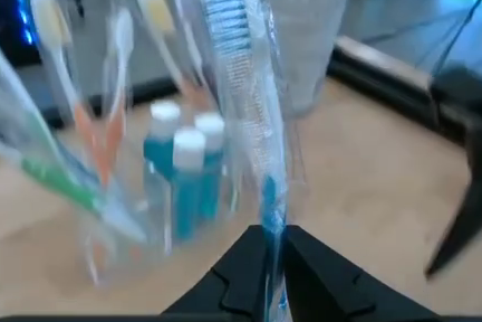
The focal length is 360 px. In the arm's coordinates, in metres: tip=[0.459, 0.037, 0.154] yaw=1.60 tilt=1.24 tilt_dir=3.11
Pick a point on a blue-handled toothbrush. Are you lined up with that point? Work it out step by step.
Blue-handled toothbrush: pixel (247, 94)
Going straight down, the gripper lands at: (271, 237)
Error right in the image ≈ -0.012 m
Error up in the image ≈ 0.031 m
Image right, in the arm's axes = (cos(yaw), sin(yaw)) = (cos(1.60), sin(1.60)) = (-0.029, 1.000)
Image up, in the arm's axes = (-sin(yaw), cos(yaw)) = (-1.000, -0.029)
Move = error right · image right + error up · image up = -0.012 · (-0.029, 1.000) + 0.031 · (-1.000, -0.029) = (-0.031, -0.013) m
New position = tip + move = (0.459, 0.037) + (-0.031, -0.013) = (0.428, 0.024) m
Length of the move = √((-0.031)² + (-0.013)²) = 0.034 m
Lined up (within 0.02 m)? 0.034 ≥ 0.02, so no
